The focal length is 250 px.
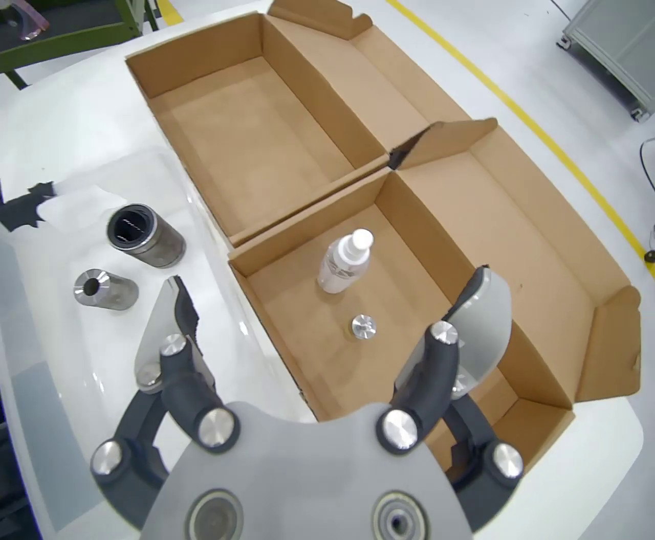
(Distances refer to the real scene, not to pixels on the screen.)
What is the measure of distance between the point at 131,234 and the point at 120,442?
0.253m

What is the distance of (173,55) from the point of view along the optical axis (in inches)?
12.90

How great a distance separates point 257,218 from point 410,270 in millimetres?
211

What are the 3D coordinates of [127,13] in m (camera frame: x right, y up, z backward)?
(-0.536, 0.675, -0.589)

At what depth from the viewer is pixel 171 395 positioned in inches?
2.68

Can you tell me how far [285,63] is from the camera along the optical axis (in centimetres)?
36.0

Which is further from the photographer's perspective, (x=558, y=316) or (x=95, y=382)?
(x=558, y=316)

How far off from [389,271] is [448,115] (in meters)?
0.317

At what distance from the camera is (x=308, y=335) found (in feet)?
0.933

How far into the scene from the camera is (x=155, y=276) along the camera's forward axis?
11.43 inches

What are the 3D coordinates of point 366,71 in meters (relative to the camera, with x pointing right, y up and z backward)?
(0.074, 0.326, -0.412)

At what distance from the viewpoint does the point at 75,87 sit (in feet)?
1.177

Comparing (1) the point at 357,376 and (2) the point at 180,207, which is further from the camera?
(2) the point at 180,207

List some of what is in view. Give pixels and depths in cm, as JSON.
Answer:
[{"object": "larger sleeve", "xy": [144, 236], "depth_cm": 23.5}, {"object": "small plastic spray bottle", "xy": [345, 260], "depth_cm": 19.7}, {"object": "smaller bushing", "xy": [104, 290], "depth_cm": 23.3}]

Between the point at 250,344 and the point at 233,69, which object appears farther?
the point at 233,69

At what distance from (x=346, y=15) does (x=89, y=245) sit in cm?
55.7

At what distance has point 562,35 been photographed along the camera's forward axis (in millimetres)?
1697

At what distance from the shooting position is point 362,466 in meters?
0.051
